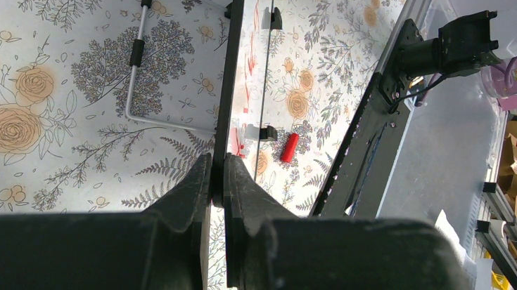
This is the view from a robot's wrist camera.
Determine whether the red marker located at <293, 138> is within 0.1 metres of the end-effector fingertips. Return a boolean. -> False
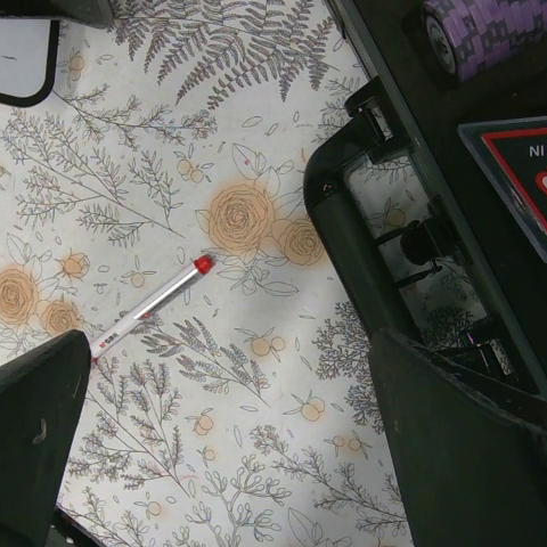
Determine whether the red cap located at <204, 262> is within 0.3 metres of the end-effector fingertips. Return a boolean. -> True
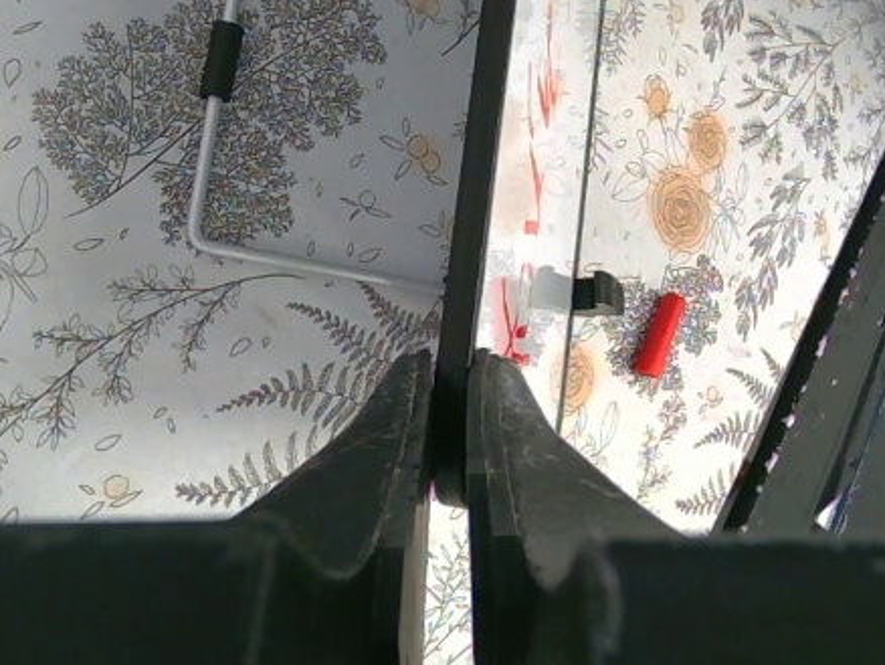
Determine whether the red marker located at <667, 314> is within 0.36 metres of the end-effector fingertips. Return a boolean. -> True
